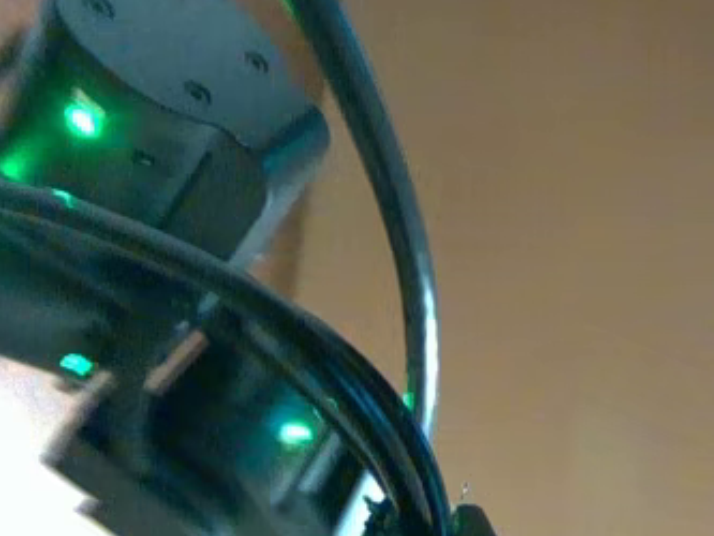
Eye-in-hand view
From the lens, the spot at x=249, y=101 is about 17.5 cm away.
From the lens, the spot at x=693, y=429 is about 85.0 cm away.
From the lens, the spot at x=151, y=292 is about 19.6 cm away.
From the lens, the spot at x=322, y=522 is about 20.9 cm away.
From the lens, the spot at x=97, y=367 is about 21.1 cm away.
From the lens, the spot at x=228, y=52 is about 18.2 cm away.
